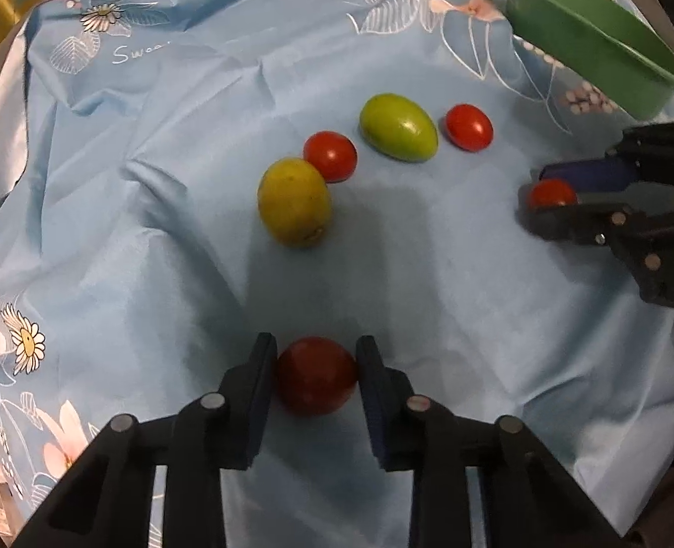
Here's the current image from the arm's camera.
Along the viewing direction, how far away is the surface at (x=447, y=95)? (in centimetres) 17.6 centimetres.
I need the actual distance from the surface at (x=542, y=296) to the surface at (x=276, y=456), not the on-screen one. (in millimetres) 143 millimetres.
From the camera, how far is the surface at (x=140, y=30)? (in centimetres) 25.2 centimetres.
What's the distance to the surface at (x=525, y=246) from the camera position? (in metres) 0.136 metres.
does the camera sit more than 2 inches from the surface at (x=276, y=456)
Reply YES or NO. YES.
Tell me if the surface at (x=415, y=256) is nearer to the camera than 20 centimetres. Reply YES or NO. YES.
